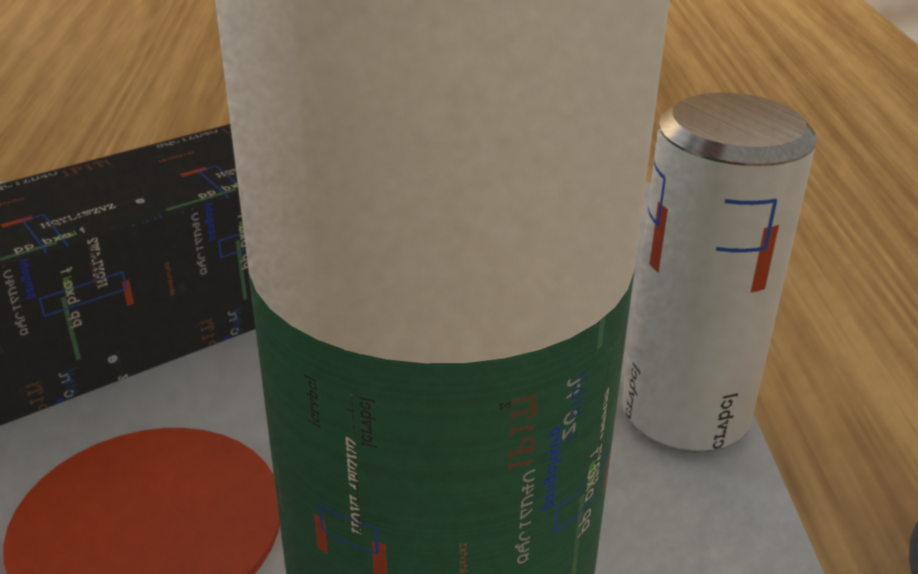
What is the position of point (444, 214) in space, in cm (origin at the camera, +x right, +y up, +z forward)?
(-0.3, 1.3, 17.5)

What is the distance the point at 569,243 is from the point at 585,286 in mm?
13

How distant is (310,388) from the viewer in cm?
20.8

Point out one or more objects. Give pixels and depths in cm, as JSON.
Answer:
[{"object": "can", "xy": [713, 265], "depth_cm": 34.5}]

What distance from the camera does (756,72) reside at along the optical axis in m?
0.742

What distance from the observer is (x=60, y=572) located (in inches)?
13.34

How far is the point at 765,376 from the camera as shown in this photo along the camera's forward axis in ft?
1.446

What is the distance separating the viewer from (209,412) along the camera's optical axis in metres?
0.414

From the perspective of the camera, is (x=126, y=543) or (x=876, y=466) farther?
(x=876, y=466)

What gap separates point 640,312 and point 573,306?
0.624ft

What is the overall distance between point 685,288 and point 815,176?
0.949ft

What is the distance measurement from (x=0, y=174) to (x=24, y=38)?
240 mm

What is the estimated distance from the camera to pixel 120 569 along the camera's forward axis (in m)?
0.340

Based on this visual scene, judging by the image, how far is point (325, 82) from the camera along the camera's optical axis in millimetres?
165

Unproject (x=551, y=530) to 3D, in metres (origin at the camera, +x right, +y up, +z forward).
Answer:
(0.022, -0.056, 0.231)

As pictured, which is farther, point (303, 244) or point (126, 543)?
point (126, 543)

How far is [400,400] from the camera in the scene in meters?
0.199

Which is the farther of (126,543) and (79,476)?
(79,476)
